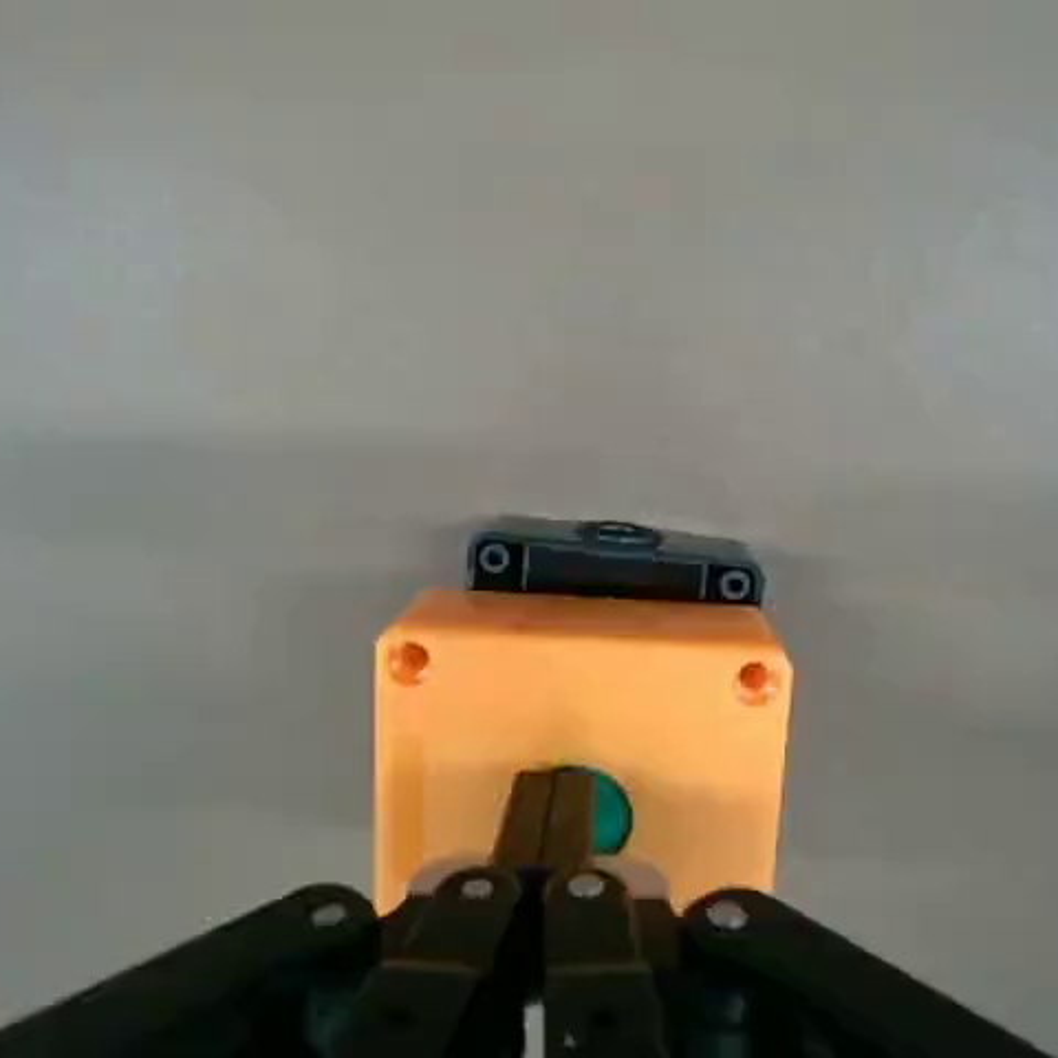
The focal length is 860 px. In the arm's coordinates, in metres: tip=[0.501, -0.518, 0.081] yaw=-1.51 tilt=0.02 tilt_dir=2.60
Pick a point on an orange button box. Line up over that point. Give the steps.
Orange button box: pixel (580, 741)
Spot straight below the gripper: (582, 681)
Gap right in the image: about 0.004 m
Gap up in the image: about 0.013 m (as if seen from straight overhead; perspective puts the point's pixel below the landing spot)
Image right, in the arm's axes = (cos(yaw), sin(yaw)) = (cos(-1.51), sin(-1.51)) = (0.061, -0.998)
Image up, in the arm's axes = (-sin(yaw), cos(yaw)) = (0.998, 0.061)
Move = gap right * image right + gap up * image up = 0.004 * (0.061, -0.998) + 0.013 * (0.998, 0.061) = (0.013, -0.003) m
New position = tip + move = (0.501, -0.518) + (0.013, -0.003) = (0.514, -0.521) m
Length of the move = sqrt(0.013^2 + (-0.003)^2) = 0.013 m
Lined up before the move (within 0.02 m)? 0.013 < 0.02, so yes
